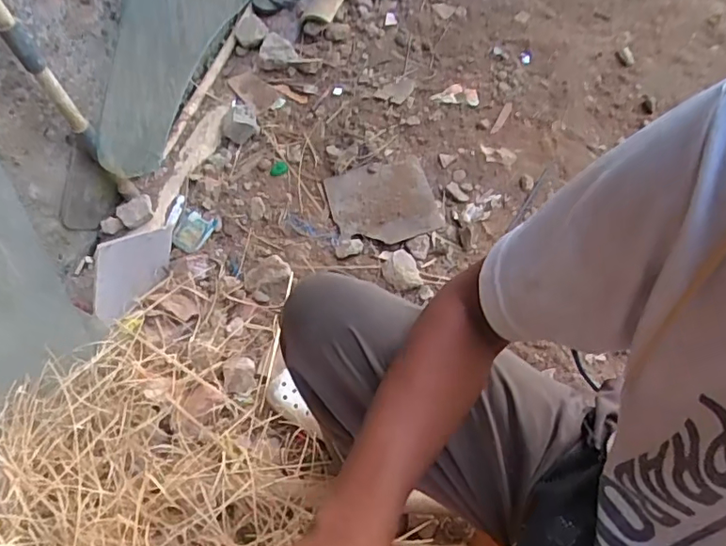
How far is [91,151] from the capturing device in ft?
3.413

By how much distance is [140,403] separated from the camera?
0.922m

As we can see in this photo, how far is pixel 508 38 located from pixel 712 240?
1.300 m

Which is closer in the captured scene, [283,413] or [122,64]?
[283,413]

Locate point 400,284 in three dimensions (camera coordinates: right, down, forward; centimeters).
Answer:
(6.8, 2.2, 102.0)

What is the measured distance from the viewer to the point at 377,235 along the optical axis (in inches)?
44.50

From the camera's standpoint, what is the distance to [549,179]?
1.166 m

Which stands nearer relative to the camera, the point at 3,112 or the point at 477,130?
the point at 3,112

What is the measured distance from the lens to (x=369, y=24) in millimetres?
1491

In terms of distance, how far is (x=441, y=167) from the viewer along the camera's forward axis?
1.207 meters

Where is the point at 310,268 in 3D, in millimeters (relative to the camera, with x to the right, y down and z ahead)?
(-103, -8, 1093)

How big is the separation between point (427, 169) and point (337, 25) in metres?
0.530

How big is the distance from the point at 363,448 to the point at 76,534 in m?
0.613

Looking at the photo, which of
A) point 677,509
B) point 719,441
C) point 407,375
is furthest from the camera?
point 407,375

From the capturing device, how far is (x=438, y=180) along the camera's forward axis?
3.881 ft

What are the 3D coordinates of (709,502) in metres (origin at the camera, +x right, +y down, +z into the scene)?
(0.195, 0.129, 0.312)

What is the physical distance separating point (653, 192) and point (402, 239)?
2.747ft

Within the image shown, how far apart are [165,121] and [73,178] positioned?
287 mm

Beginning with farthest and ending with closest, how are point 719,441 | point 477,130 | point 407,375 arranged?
point 477,130 > point 407,375 > point 719,441

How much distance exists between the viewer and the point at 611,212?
12.22 inches

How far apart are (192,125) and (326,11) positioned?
48.9cm

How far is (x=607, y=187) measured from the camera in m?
0.321

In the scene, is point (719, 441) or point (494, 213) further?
point (494, 213)
